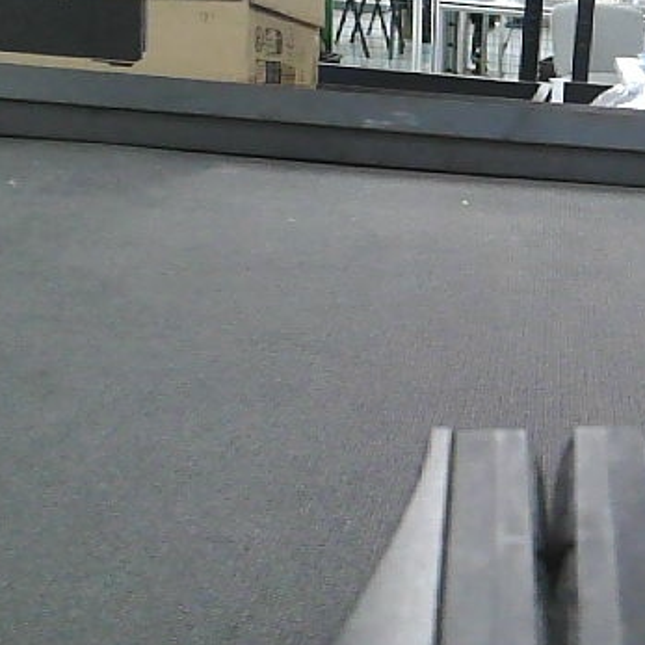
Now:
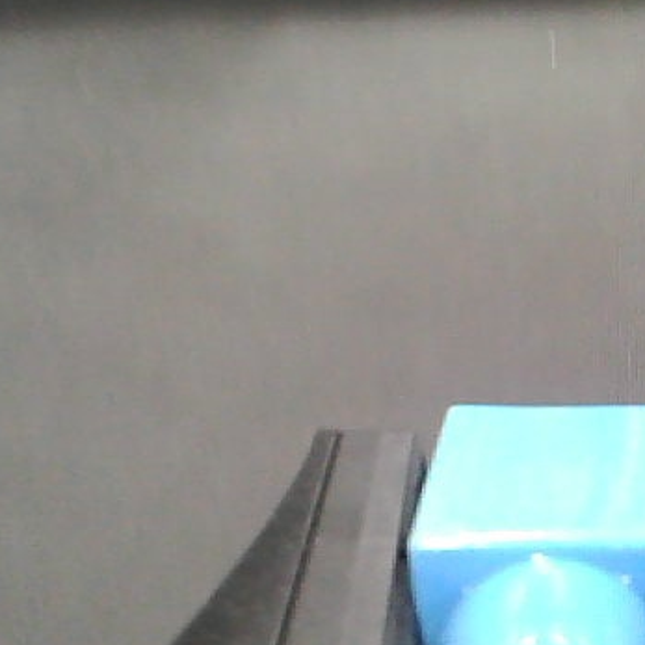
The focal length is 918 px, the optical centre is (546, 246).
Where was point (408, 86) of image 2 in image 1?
[327, 209]
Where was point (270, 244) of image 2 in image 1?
[174, 292]
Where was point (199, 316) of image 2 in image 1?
[93, 331]
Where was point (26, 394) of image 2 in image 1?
out of view
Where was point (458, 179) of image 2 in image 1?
[365, 269]
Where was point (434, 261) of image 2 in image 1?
[334, 316]
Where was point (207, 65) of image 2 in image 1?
[136, 178]
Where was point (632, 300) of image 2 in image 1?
[519, 355]
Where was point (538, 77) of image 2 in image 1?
[449, 215]
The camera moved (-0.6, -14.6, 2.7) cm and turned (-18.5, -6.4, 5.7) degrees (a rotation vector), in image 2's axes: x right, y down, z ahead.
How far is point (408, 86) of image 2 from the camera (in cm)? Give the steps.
In image 1: (327, 209)
Lens distortion: small
With the camera's turn undone = (327, 209) rotated by (18.5, 6.4, -5.7) degrees = (405, -80)
Disparity in y = -80 - 86 = -166 px
Pixels from centre = -80 - 246 = -326 px
Depth = (focal length × move down - pixels from centre × move ahead) / disparity = (918 × (-14.6) - (-326) × 2.7) / (-166) = (-13402.8 - (-880.2)) / (-166) = -12522.6 / (-166) = 75.4 cm
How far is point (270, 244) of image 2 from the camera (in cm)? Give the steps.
In image 1: (174, 292)
Lens distortion: small
With the camera's turn undone = (174, 292) rotated by (18.5, 6.4, -5.7) degrees = (272, 26)
Disparity in y = 26 - 244 = -218 px
Pixels from centre = 26 - 246 = -220 px
Depth = (focal length × move down - pixels from centre × move ahead) / disparity = (918 × (-14.6) - (-220) × 2.7) / (-218) = (-13402.8 - (-594)) / (-218) = -12808.8 / (-218) = 58.8 cm
